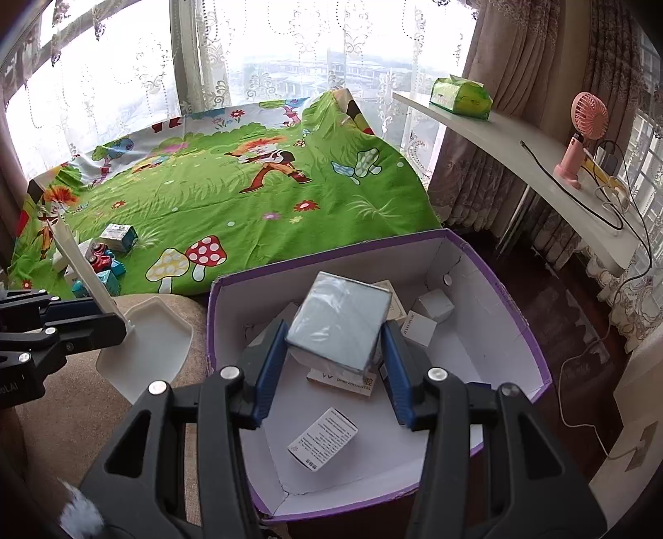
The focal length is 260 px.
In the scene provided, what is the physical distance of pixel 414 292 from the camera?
38.0 cm

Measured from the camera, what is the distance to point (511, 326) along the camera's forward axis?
0.767ft

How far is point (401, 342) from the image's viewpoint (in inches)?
3.86

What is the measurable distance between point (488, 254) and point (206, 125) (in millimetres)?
1300

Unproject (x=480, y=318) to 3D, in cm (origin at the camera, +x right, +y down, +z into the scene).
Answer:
(18.8, 7.8, 28.6)

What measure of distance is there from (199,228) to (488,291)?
0.388 meters

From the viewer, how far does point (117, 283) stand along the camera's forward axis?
23.1cm

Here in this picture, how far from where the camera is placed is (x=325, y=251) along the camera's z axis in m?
0.278

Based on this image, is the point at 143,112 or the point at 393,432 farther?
the point at 143,112

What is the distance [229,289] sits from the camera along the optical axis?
25.9 cm

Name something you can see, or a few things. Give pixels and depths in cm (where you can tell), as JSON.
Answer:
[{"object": "open purple box", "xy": [514, 315], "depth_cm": 23.2}, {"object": "green tissue pack", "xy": [460, 97], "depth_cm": 44.1}, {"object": "white shelf", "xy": [534, 166], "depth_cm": 32.2}, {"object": "pink fan", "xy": [582, 132]}, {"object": "grey-blue wrapped box", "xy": [337, 325], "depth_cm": 11.3}]

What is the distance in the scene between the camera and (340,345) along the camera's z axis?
10.5 centimetres

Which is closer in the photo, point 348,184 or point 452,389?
point 452,389

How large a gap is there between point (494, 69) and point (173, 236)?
999 mm

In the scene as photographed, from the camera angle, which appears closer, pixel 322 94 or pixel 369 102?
pixel 322 94

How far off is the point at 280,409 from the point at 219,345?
110mm

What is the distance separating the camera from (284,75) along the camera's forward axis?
0.615 metres

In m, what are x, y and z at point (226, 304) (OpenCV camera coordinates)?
(-0.121, 0.052, 0.261)
